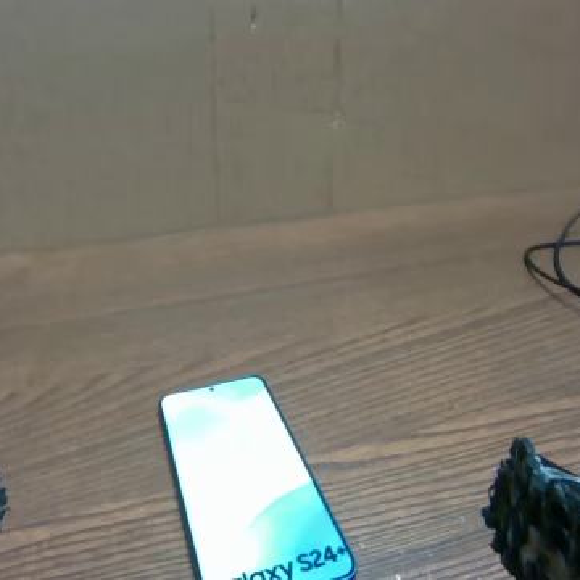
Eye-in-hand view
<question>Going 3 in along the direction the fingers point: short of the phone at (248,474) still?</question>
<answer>Yes.</answer>
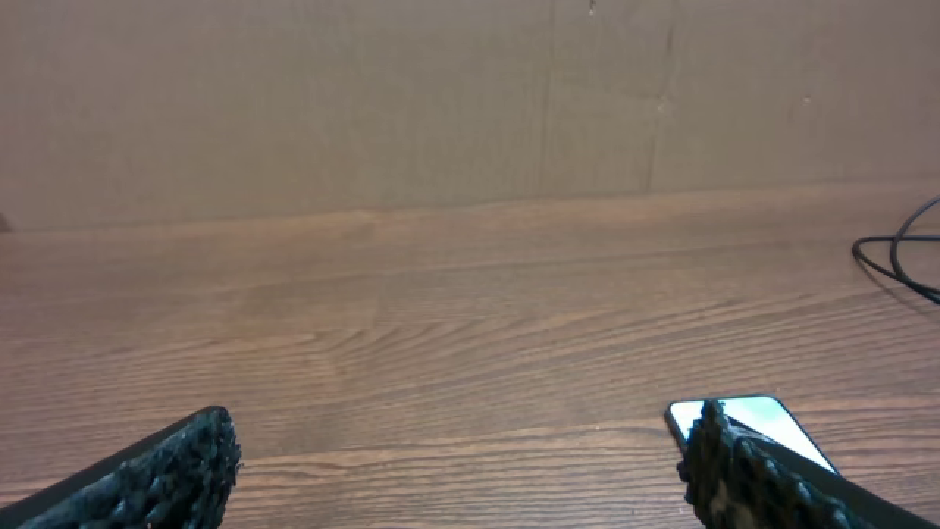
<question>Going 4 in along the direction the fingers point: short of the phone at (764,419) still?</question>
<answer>Yes.</answer>
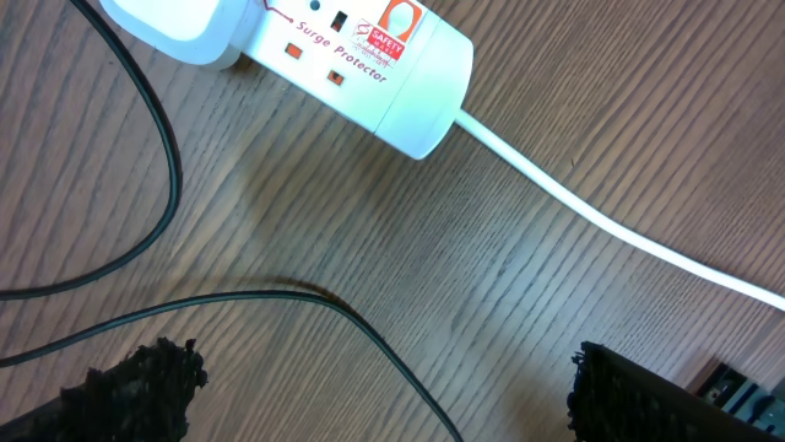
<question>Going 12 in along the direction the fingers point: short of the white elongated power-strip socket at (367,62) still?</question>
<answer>No.</answer>
